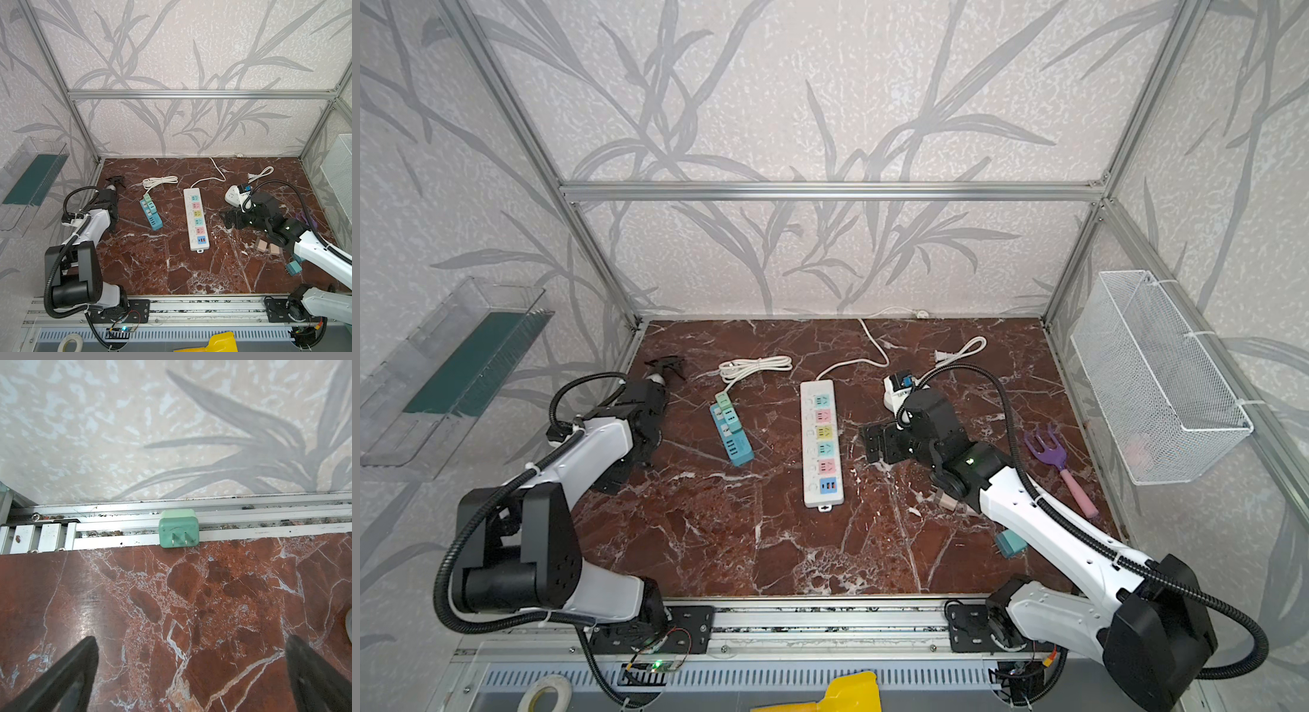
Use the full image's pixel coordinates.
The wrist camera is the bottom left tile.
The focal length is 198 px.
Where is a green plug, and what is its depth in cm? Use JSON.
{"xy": [178, 529], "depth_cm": 19.9}
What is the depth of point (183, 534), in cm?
20.1
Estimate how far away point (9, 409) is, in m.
0.167
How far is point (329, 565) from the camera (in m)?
0.215
